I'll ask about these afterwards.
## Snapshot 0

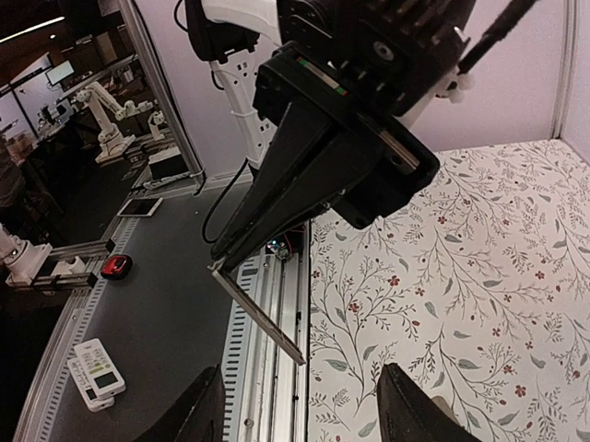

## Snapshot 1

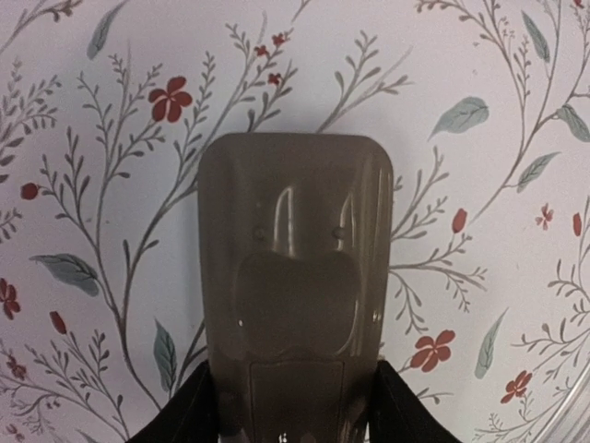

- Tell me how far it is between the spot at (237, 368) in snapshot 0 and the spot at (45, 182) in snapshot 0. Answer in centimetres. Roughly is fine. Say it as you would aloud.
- Three hundred fifty-three centimetres.
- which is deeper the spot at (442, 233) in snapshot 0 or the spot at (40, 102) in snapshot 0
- The spot at (40, 102) in snapshot 0.
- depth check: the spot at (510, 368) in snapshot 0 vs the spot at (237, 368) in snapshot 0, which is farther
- The spot at (237, 368) in snapshot 0.
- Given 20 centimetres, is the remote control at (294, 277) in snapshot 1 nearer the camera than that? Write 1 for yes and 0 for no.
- 1
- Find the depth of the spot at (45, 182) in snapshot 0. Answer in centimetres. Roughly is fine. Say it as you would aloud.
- Two hundred sixty-six centimetres.
